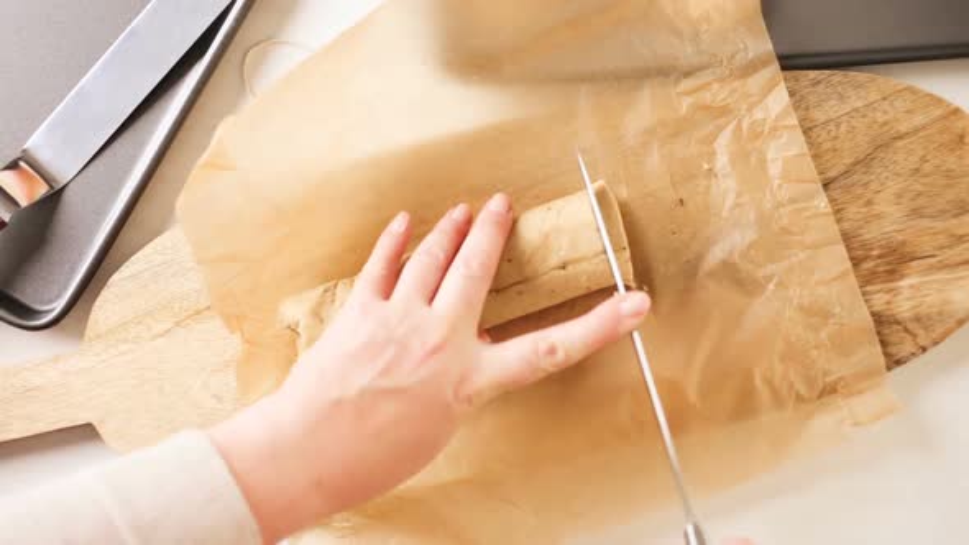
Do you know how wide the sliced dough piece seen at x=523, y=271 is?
4 cm.
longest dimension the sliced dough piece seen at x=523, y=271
17 cm.
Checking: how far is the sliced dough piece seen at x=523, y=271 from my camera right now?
59 cm.
